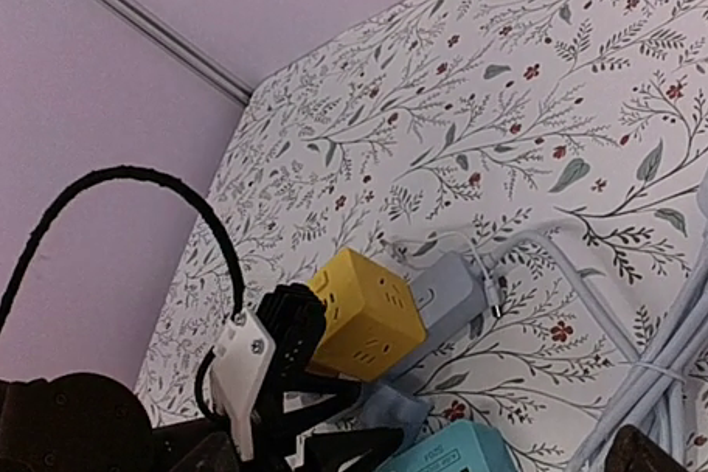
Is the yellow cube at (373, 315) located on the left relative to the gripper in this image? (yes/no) yes
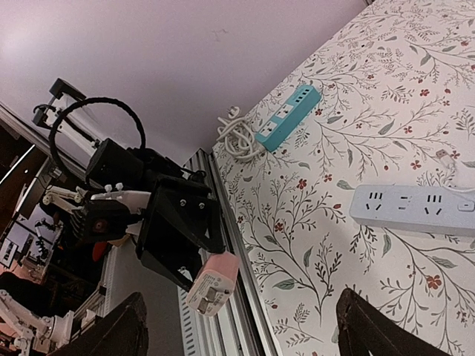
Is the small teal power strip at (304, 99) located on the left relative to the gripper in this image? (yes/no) no
